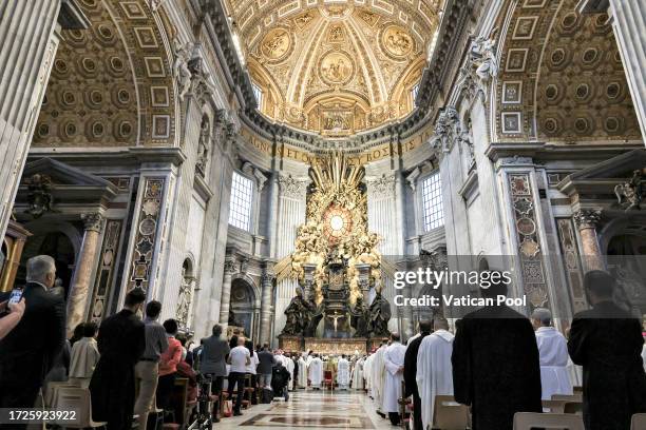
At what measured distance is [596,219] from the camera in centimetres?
852

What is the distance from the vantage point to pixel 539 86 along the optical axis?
373 inches

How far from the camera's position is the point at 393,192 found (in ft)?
62.4

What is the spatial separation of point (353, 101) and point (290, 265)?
32.3 feet

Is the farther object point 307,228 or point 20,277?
point 307,228

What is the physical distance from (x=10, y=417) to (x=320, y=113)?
70.1 ft

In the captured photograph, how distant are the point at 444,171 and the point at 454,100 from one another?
2.67 metres

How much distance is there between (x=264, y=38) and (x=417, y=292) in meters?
13.8

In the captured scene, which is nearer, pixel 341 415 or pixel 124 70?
pixel 341 415

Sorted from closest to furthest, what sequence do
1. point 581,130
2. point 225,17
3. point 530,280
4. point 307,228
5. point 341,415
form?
1. point 341,415
2. point 530,280
3. point 581,130
4. point 225,17
5. point 307,228

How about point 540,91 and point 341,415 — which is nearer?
point 341,415

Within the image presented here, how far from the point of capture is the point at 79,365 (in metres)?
4.32

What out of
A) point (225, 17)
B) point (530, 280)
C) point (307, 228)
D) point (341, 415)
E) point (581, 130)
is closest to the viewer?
point (341, 415)

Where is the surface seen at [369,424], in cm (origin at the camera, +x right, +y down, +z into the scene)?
(67, 300, 584)

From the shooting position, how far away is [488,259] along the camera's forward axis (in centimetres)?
965

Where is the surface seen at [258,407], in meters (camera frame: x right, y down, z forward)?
(-1.25, 3.70, 7.84)

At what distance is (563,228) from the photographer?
8750 mm

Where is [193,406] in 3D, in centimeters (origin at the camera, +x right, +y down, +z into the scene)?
(-146, 217, 462)

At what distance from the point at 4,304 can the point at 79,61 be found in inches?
378

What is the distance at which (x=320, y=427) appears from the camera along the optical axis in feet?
17.1

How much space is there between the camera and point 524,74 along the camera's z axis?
9391mm

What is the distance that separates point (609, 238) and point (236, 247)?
40.4 ft

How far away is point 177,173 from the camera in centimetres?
991
